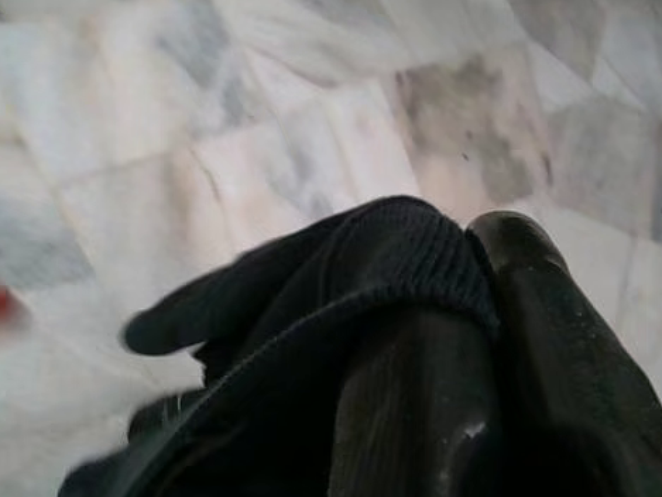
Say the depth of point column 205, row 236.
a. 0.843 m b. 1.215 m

a

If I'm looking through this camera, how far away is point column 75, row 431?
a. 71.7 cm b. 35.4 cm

a

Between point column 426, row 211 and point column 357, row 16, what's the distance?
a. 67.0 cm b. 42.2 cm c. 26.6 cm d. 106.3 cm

d

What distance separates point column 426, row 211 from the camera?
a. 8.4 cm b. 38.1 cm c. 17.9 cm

a

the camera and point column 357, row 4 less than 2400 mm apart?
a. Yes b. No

a

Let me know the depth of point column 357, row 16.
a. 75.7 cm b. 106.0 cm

b

